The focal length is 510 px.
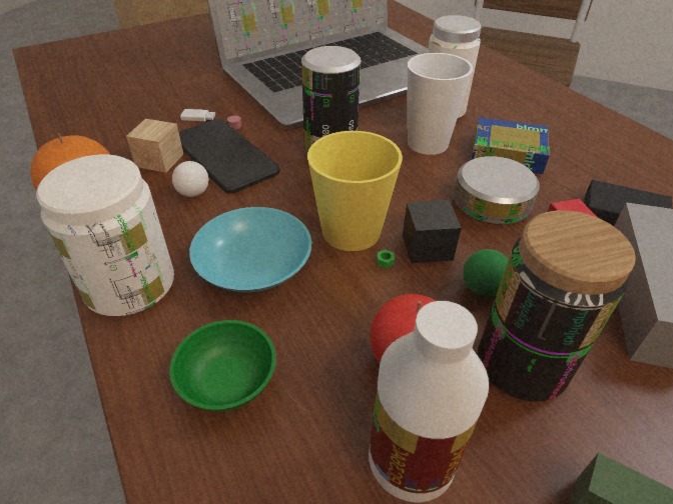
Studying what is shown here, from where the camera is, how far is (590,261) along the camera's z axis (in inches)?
12.16

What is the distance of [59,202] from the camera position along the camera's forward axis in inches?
14.52

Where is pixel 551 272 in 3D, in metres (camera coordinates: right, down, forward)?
(0.128, 0.012, 0.307)

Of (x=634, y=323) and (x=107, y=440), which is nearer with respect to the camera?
(x=634, y=323)

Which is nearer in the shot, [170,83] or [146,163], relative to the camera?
[146,163]

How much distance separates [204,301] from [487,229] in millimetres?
297

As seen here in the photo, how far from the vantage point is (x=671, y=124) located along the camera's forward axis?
2450mm

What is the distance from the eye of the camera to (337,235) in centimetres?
49.8

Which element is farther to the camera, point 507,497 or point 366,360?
point 366,360

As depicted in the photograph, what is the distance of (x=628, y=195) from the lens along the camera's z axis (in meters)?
0.545

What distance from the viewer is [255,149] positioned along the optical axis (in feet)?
2.068

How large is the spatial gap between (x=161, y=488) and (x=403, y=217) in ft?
1.135

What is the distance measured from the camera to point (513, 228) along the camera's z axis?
0.539 meters

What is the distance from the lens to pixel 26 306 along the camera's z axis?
1.587m

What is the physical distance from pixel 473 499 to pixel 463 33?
0.513m

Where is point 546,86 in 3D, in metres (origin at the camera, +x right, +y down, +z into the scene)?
(0.317, -0.251, 0.779)

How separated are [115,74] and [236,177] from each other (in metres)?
0.378
